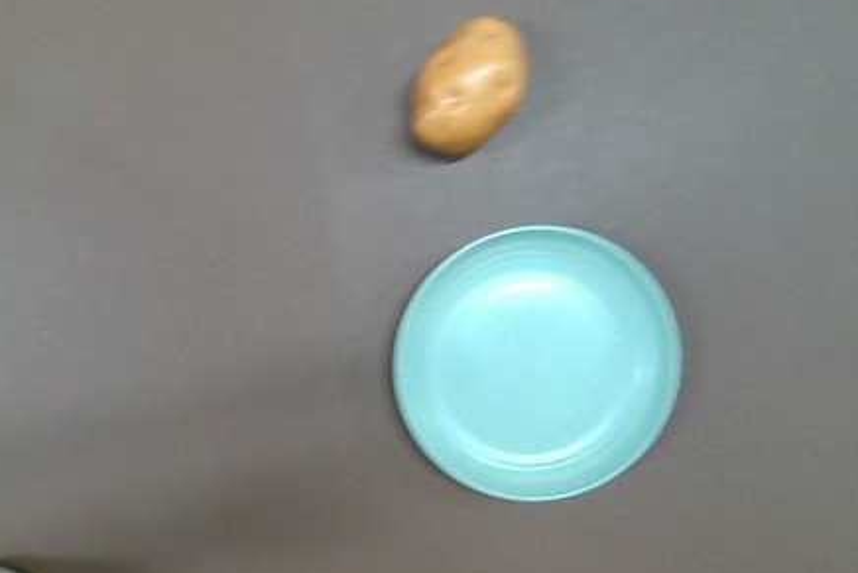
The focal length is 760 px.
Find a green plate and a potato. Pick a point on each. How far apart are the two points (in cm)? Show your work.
Green plate: at (538, 343), depth ≈ 55.4 cm
Potato: at (473, 83), depth ≈ 49.3 cm
Gap across the image ≈ 17.7 cm
Depth gap = 55.4 − 49.3 = 6.1 cm
Distance = √(gap across the image² + depth gap²) = √(17.7² + 6.1²) = 18.7 cm
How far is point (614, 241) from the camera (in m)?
0.548
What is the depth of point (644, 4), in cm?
52.3
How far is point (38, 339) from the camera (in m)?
0.600
